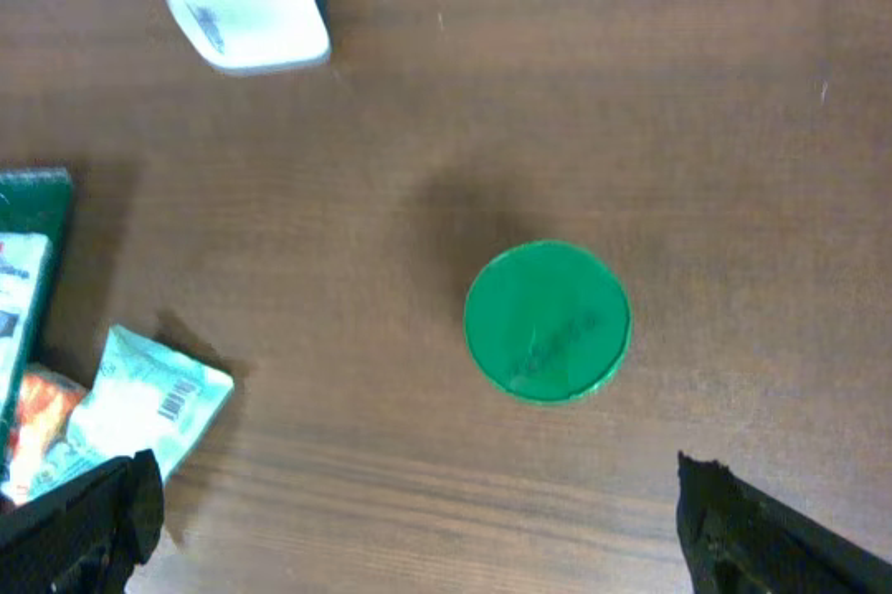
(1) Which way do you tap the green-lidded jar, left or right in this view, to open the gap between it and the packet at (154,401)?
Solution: right
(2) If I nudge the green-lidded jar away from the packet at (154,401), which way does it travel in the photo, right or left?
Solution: right
